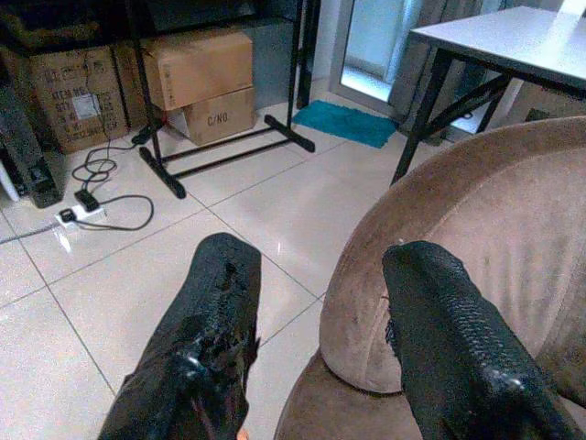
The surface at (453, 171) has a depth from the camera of 458 millimeters.
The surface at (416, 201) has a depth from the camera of 446 millimeters.
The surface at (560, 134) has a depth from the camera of 479 millimeters.
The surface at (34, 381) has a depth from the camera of 872 millimeters.
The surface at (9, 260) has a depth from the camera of 1126 millimeters.
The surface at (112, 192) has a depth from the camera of 1389 millimeters.
